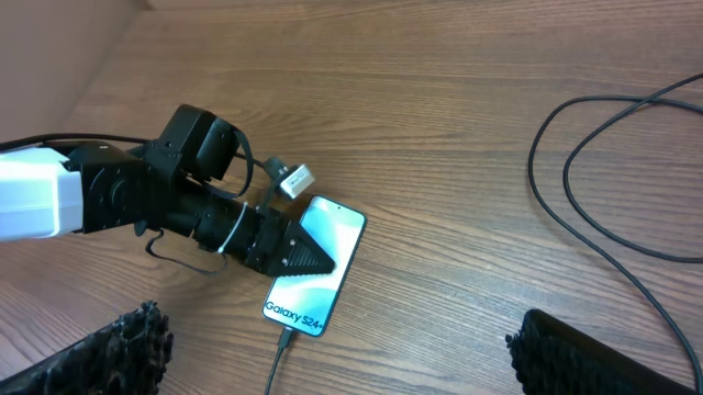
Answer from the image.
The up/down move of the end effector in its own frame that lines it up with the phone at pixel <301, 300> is 223 mm down.
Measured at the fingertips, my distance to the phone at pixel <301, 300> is 354 mm.
